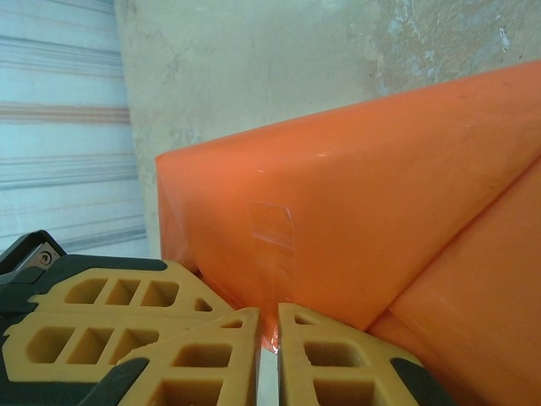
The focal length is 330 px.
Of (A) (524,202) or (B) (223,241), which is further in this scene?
(B) (223,241)

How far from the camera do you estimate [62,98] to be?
0.565 m

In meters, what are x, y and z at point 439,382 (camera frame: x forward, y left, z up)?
(0.062, -0.032, -0.034)

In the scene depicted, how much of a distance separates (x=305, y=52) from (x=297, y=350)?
0.254 metres

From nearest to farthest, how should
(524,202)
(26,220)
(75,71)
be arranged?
(524,202), (26,220), (75,71)

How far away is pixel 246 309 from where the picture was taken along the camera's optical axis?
0.087m

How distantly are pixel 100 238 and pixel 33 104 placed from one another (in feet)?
0.808

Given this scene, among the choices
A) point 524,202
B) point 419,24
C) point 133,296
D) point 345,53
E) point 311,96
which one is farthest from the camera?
point 311,96

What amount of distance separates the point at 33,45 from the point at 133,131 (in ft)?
0.658

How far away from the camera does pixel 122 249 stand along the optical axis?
0.618 metres

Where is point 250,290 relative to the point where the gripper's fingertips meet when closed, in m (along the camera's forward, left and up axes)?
(0.007, 0.006, 0.007)

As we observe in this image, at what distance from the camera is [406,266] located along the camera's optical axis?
6.0 centimetres

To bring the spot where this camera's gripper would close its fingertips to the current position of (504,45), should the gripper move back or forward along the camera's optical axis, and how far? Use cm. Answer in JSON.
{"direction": "forward", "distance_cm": 7.6}

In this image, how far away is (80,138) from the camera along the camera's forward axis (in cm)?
58.1

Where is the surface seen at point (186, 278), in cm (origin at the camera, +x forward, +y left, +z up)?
(11.0, 2.7, -2.6)

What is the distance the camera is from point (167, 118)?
479 millimetres

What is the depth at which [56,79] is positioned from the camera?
1.835ft

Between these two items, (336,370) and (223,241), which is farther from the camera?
(223,241)

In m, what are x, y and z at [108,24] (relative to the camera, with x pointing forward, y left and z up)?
(0.610, 0.295, 0.325)

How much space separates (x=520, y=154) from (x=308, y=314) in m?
0.058

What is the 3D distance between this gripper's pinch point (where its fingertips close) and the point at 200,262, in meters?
0.038

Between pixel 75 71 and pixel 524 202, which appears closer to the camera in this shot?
pixel 524 202

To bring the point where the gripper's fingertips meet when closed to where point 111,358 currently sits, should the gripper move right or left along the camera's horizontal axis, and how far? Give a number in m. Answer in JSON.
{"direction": "left", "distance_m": 0.041}

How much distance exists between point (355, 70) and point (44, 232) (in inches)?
8.40

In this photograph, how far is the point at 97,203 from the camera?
594mm

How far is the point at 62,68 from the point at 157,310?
0.623 m

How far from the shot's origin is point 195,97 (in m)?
0.412
